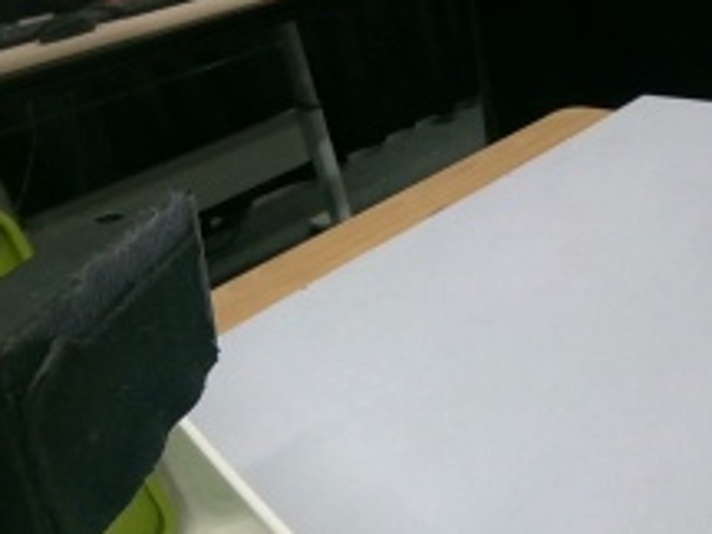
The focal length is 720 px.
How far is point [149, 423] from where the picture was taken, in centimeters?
8.6 centimeters
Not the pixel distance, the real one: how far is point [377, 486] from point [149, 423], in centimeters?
24.2 centimeters
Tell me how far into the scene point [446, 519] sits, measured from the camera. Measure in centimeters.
28.6 centimeters
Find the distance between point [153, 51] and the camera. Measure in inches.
45.7 inches
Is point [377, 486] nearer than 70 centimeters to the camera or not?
yes
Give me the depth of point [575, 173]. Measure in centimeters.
54.6 centimeters
